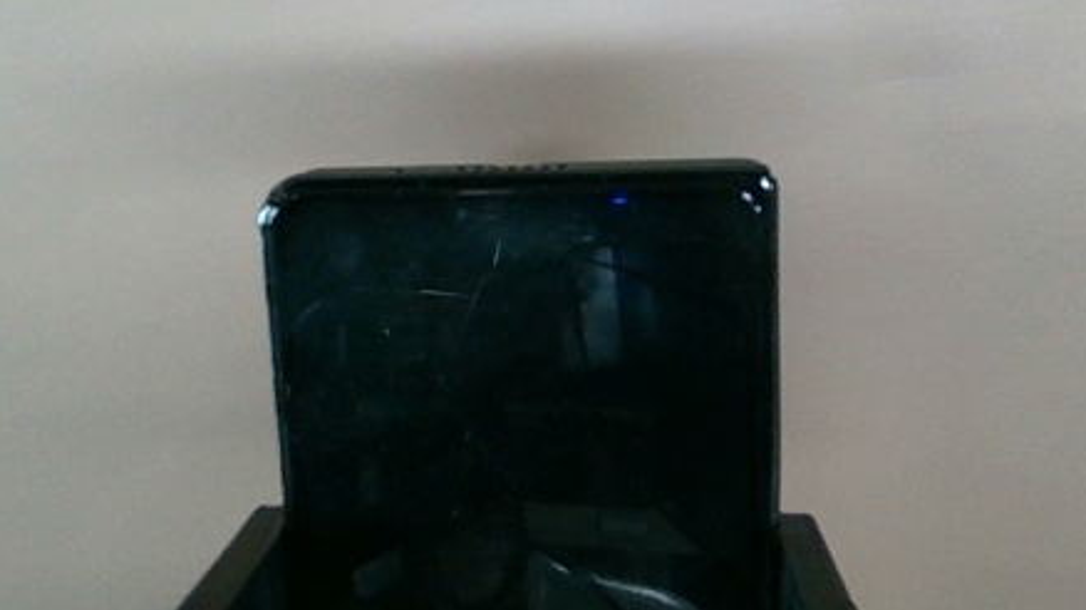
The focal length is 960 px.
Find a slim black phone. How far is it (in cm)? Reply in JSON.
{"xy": [529, 385], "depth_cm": 12.9}
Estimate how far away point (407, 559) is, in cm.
13.4
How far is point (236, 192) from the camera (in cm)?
26.8
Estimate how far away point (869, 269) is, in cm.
27.0
